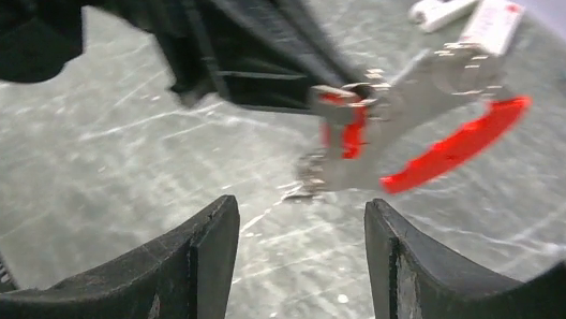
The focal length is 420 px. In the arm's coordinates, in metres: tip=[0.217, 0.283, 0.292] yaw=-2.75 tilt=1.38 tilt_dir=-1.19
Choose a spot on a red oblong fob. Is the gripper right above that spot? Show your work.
Red oblong fob: at (451, 151)
Spot straight below the gripper: (290, 314)
Error right in the image ≈ 0.080 m
Error up in the image ≈ 0.055 m
Image right, in the arm's axes = (cos(yaw), sin(yaw)) = (cos(-2.75), sin(-2.75)) = (-0.924, -0.382)
Image up, in the arm's axes = (-sin(yaw), cos(yaw)) = (0.382, -0.924)
Move = error right * image right + error up * image up = 0.080 * (-0.924, -0.382) + 0.055 * (0.382, -0.924) = (-0.053, -0.081) m
Goal = tip + move = (0.217, 0.283) + (-0.053, -0.081) = (0.164, 0.202) m
Length of the move = sqrt((-0.053)^2 + (-0.081)^2) = 0.097 m
Lined up (within 0.02 m)? 0.097 >= 0.02, so no
